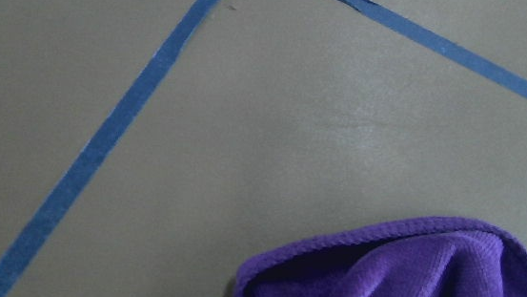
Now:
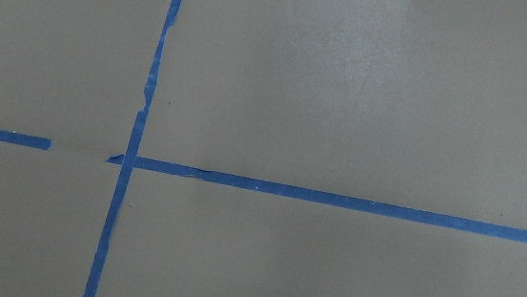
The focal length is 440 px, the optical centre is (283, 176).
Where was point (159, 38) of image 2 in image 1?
out of view
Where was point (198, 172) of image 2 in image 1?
[350, 2]
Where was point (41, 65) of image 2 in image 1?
out of view
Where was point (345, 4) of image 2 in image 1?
out of view
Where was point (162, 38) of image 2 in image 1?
out of view
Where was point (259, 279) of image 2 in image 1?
[423, 189]
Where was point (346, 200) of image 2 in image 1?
out of view
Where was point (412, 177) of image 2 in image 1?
out of view
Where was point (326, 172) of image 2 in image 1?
out of view
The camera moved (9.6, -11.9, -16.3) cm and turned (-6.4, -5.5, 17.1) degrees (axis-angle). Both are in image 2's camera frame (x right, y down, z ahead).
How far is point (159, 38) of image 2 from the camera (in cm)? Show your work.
Match in image 1: out of view, so can't triangulate
Depth by eye ≈ 40.3 cm
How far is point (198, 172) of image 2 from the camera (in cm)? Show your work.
Match in image 1: (350, 2)
Lens distortion: small
Corrected for the turn = (350, 2) rotated by (6.4, 5.5, -17.1) degrees = (332, -80)
Shift in y = -80 - 172 = -252 px
Pixels from centre = -80 - 176 = -256 px
Depth = (focal length · move down - pixels from centre · move ahead) / shift = (440 · (-11.9) - (-256) · (-16.3)) / (-252) = (-5236 - 4172.8) / (-252) = -9408.8 / (-252) = 37.3 cm
